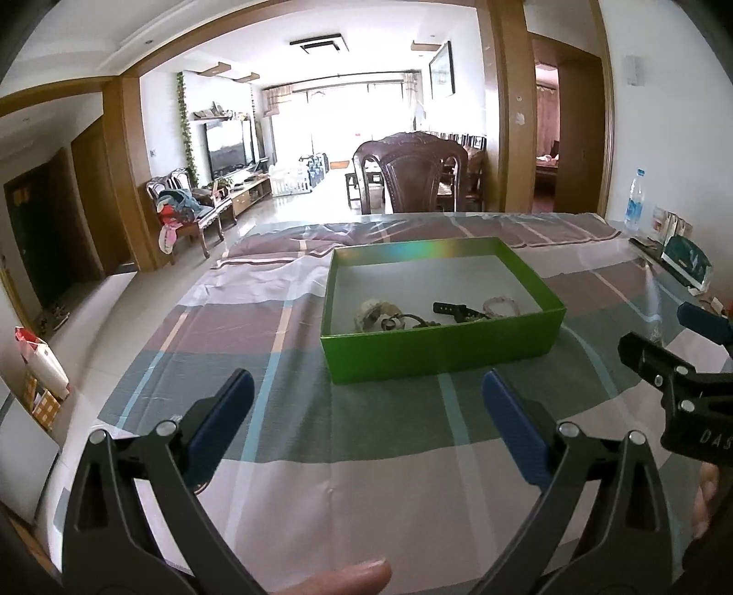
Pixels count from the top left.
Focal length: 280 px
Now find how far the black strap @ [451, 310] is from the dark wooden chair @ [412, 176].
Answer: 796 mm
What is the depth value of the dark wooden chair @ [412, 176]?
Answer: 1019 mm
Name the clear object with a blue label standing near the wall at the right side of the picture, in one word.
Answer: Bottle
Compute the norm of the vector from the checked tablecloth @ [366, 430] to the green box @ [440, 349].
Answer: 109 mm
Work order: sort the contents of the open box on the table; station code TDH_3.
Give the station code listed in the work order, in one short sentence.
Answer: The station code is TDH_3.
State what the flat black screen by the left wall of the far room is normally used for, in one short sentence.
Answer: It is normally used for watching programmes and videos.
What's the z-distance of the black strap @ [451, 310] from the camera?
Answer: 377 mm
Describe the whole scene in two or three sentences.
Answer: A gripper's dark jaws reach over a table covered with a checked cloth, where an open green box holds a few small items. Behind the table are a carved wooden chair and a bright living room with large windows. Wooden frames and white walls surround the space.
